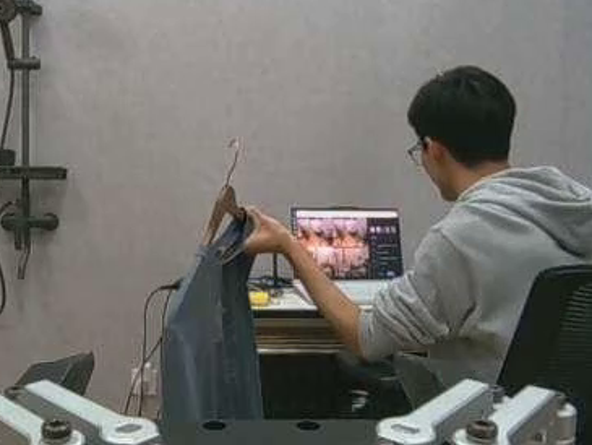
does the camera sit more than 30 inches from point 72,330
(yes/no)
Yes.
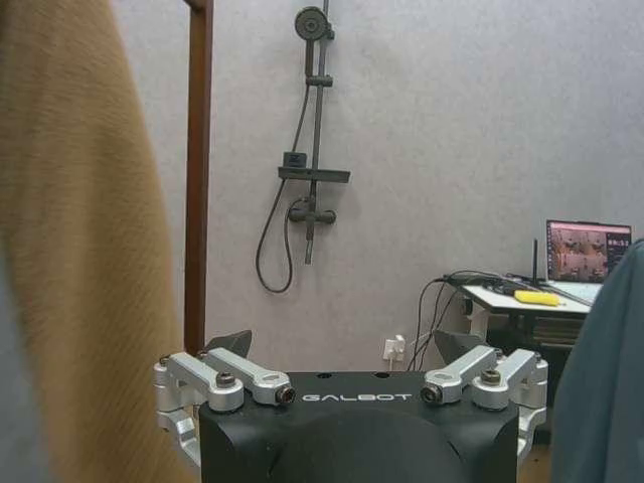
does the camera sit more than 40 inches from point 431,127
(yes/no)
Yes.
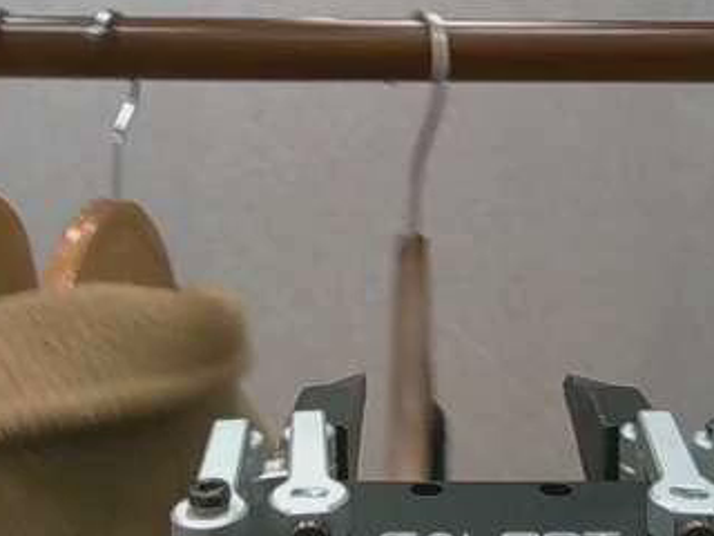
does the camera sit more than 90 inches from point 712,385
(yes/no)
No.
